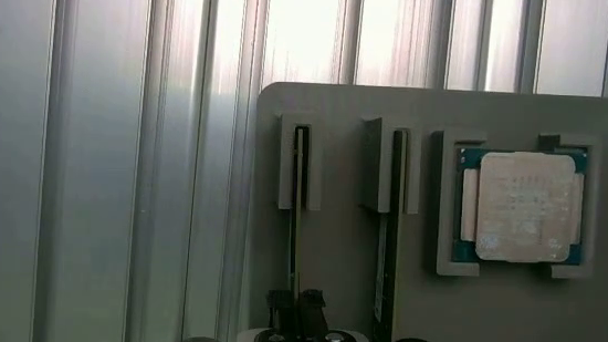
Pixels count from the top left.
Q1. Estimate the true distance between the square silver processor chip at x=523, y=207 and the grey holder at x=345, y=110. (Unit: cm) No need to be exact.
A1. The distance is about 8 cm.

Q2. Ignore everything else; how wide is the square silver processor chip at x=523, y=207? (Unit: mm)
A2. Just about 43 mm.

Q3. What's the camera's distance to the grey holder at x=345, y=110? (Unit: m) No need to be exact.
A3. About 0.18 m from the camera.

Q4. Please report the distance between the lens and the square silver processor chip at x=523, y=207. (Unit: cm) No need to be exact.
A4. 17 cm, roughly.

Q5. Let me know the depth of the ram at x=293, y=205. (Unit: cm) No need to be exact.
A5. Its depth is about 16 cm.

